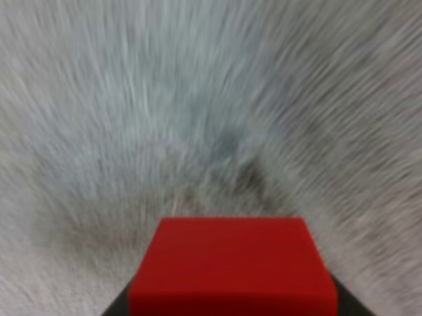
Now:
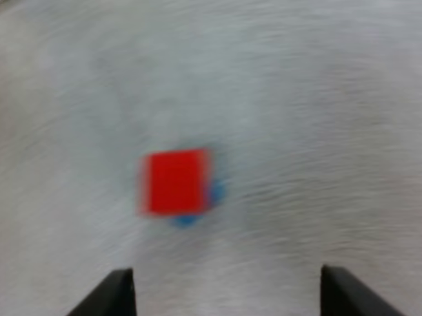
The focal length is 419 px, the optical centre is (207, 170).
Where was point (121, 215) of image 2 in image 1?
out of view
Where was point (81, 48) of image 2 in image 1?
out of view
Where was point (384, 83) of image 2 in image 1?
out of view
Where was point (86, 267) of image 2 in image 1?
out of view
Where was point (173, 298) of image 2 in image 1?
out of view
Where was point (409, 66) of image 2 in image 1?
out of view
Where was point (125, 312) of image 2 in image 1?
on the gripper
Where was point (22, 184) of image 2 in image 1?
out of view
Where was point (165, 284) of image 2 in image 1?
out of view
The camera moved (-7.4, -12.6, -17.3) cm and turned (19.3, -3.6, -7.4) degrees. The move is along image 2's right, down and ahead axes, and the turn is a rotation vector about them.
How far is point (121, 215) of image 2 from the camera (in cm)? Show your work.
In image 1: out of view, so can't triangulate
Depth: about 34.4 cm
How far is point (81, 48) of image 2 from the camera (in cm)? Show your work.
In image 1: out of view, so can't triangulate
Depth: about 36.1 cm
